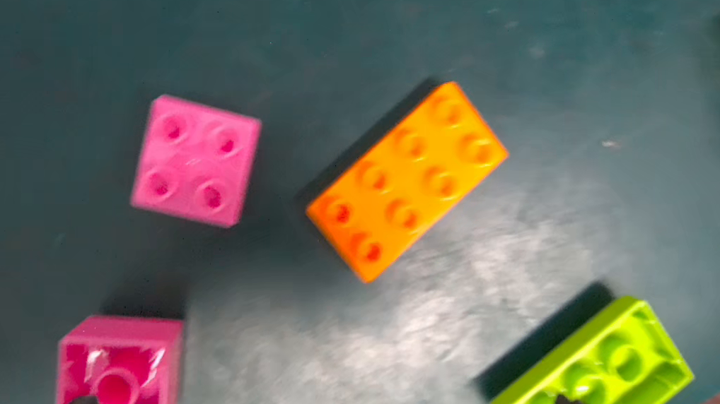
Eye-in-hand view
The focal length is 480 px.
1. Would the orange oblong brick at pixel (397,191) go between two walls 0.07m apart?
yes
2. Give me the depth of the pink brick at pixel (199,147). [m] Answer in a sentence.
In camera coordinates, the pink brick at pixel (199,147) has a depth of 0.144m.
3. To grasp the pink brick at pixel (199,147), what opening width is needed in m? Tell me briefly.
Edge to edge, the pink brick at pixel (199,147) spans 0.033m.
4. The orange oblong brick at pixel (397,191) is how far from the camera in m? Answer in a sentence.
The orange oblong brick at pixel (397,191) is at a depth of 0.157m.
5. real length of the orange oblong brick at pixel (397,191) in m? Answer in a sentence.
In the real world, the longest dimension of the orange oblong brick at pixel (397,191) is about 0.063m.
